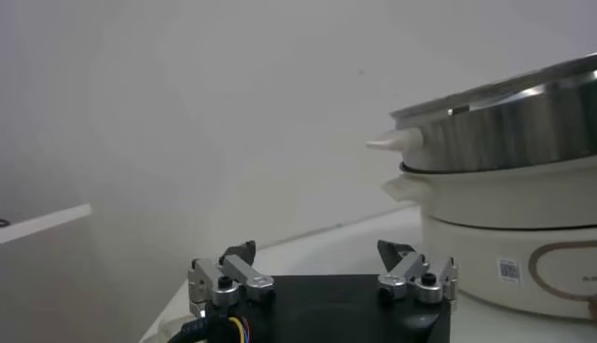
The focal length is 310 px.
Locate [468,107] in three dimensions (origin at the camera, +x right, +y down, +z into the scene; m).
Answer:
(0.147, -0.058, 0.267)

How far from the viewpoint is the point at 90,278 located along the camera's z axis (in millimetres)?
688

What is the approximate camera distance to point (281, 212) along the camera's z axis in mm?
698

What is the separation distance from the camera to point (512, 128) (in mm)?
245

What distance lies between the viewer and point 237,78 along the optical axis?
0.65m

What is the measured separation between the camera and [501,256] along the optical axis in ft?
0.90

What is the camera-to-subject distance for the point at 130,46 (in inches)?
24.45

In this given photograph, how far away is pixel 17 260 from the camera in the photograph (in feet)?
2.19

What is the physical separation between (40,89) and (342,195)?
671 millimetres

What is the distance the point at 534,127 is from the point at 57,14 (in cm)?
81.0

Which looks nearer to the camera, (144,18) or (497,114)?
(497,114)

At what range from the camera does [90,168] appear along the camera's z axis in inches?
25.65

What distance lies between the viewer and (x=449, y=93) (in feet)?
2.25

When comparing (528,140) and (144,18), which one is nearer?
(528,140)

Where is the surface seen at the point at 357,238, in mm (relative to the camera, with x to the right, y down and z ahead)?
(113, 128, 618)

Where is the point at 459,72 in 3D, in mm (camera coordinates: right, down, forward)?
(352, -227, 678)

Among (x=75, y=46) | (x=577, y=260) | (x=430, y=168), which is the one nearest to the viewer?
(x=577, y=260)

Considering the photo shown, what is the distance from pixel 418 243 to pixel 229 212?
39.9cm

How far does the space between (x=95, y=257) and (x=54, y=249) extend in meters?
0.09

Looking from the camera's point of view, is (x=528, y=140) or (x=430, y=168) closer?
(x=528, y=140)

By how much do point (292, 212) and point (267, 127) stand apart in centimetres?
20.0

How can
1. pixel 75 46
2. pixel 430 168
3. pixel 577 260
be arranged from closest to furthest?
pixel 577 260
pixel 430 168
pixel 75 46

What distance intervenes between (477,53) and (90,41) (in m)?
0.82
